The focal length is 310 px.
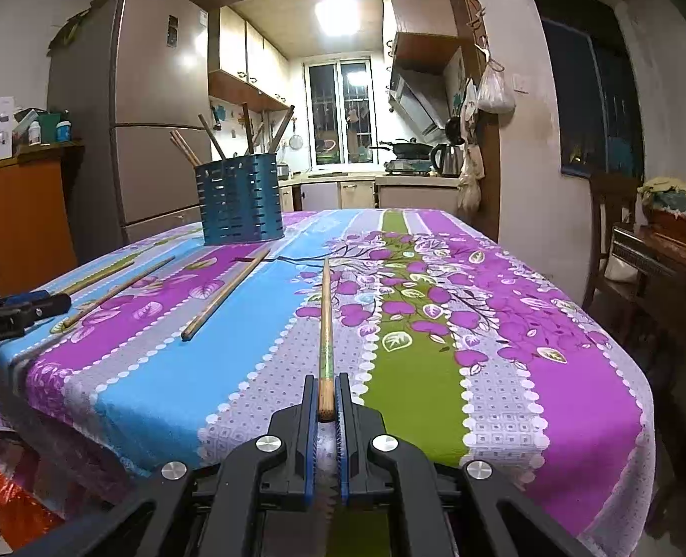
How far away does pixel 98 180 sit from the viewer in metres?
0.782

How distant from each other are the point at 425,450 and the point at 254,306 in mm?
170

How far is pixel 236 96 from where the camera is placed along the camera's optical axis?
90.94 inches

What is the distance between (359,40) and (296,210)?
201.0cm

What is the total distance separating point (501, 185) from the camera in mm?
1238

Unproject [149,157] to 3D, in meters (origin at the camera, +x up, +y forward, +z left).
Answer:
(0.444, 0.875, 0.671)

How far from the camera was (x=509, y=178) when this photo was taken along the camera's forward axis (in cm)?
122.3

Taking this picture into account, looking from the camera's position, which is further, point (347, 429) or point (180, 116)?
point (180, 116)

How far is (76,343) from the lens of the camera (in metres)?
0.174

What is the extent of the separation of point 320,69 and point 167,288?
374.0 cm

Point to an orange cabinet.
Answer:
(14, 211)

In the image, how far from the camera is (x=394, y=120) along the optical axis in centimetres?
313.7

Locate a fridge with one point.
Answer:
(150, 110)

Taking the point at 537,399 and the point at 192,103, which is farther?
the point at 192,103

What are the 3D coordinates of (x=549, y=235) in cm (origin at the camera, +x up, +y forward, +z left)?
(23.4, 128.2, -102.9)

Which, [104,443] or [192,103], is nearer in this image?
[104,443]

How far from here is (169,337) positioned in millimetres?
184

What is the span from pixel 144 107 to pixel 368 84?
9.864ft

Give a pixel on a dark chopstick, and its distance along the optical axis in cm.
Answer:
(325,322), 18.9 cm

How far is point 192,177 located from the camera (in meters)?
1.127
